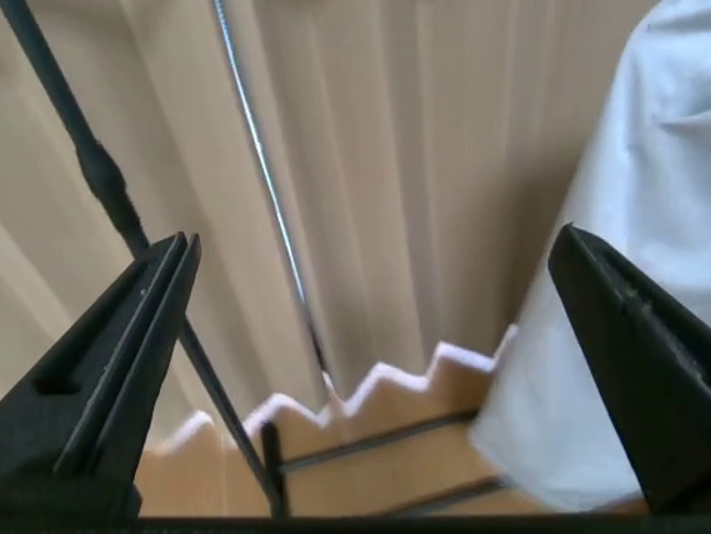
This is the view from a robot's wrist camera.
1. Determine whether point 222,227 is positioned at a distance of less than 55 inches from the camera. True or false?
true
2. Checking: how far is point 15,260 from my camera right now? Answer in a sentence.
From where the picture was taken, point 15,260 is about 27.8 inches away.
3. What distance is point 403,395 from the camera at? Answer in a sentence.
From the lens, point 403,395 is about 44.1 inches away.
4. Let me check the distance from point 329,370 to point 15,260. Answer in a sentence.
The straight-line distance between point 329,370 and point 15,260 is 23.6 inches.
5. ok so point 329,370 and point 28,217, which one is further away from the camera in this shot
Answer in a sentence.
Of the pair point 329,370 and point 28,217, the one farther out is point 329,370.
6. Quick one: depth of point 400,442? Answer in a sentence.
In camera coordinates, point 400,442 has a depth of 41.0 inches.
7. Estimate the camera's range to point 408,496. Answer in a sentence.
From where the picture was taken, point 408,496 is about 38.1 inches away.
